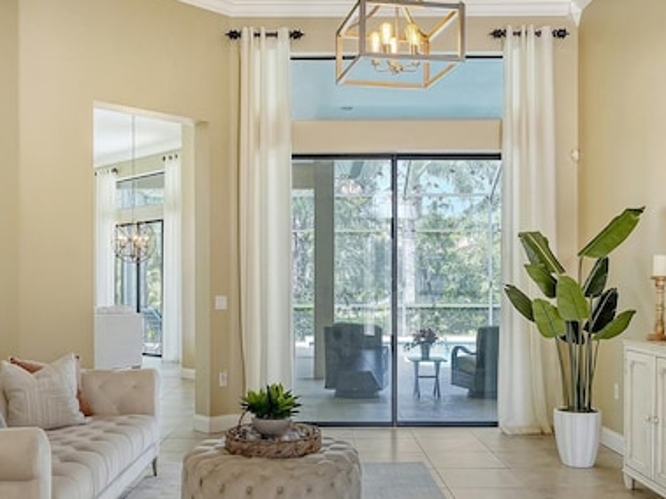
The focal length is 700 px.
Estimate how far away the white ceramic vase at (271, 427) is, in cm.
387.7
